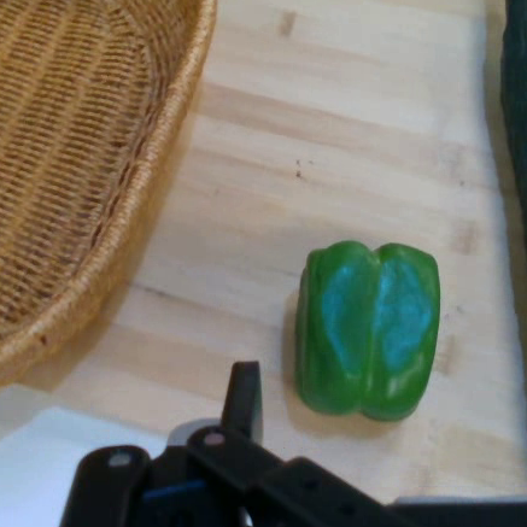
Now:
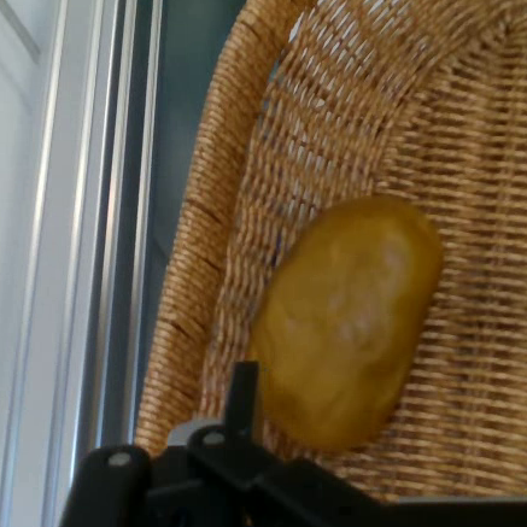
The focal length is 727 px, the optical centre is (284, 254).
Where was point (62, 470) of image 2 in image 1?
out of view
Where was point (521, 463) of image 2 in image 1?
out of view
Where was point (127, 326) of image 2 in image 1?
out of view
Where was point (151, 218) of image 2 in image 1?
out of view
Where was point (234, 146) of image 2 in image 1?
out of view
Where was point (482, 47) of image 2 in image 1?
out of view
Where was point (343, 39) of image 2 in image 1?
out of view
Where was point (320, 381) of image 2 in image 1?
out of view
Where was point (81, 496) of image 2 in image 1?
on the gripper
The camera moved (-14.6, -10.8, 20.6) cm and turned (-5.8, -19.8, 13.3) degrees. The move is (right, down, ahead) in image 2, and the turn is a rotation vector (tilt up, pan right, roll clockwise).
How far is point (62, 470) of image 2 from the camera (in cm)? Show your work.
Same point in image 1: out of view, so can't triangulate
Depth ≈ 37.1 cm
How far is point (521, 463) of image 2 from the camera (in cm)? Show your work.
Same point in image 1: out of view, so can't triangulate
Depth ≈ 25.4 cm
